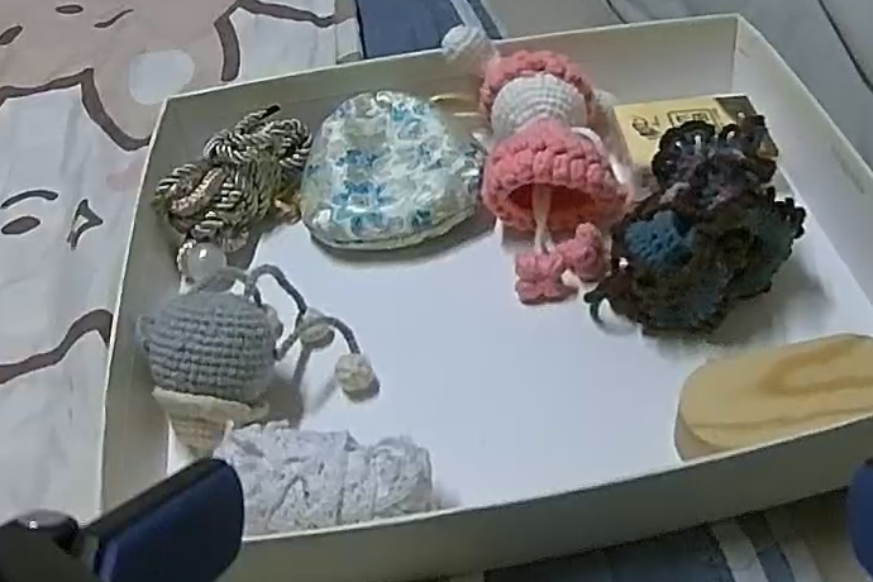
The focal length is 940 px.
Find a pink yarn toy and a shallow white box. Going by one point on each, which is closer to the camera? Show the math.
Pink yarn toy: pixel (551, 180), depth ≈ 40.8 cm
Shallow white box: pixel (544, 414), depth ≈ 36.2 cm
Compare the depths: 36.2 < 40.8
Closer: shallow white box
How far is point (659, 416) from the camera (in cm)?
36.0
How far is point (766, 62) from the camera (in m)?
0.483
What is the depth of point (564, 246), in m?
0.415
